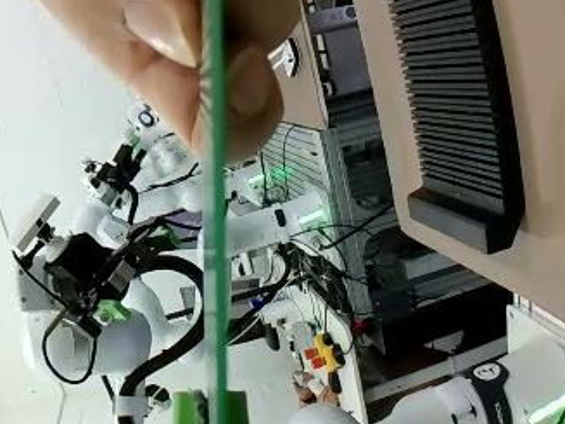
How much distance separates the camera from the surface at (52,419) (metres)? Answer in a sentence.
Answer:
The estimated depth of the surface at (52,419) from the camera is 4.91 metres.
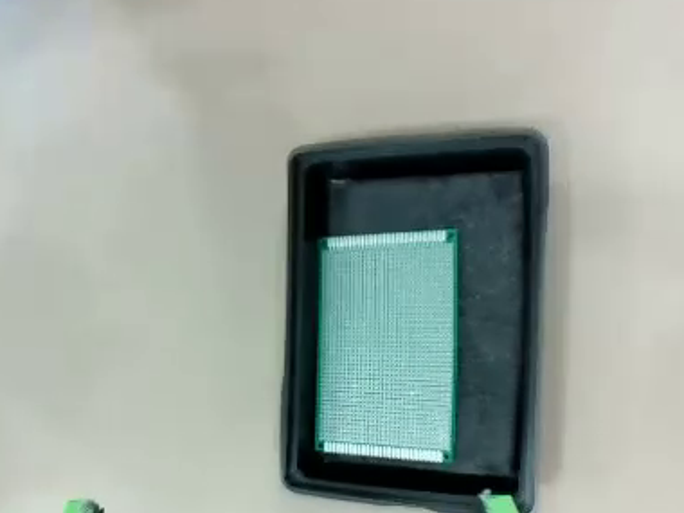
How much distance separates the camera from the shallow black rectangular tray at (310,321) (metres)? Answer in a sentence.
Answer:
The estimated depth of the shallow black rectangular tray at (310,321) from the camera is 0.35 metres.
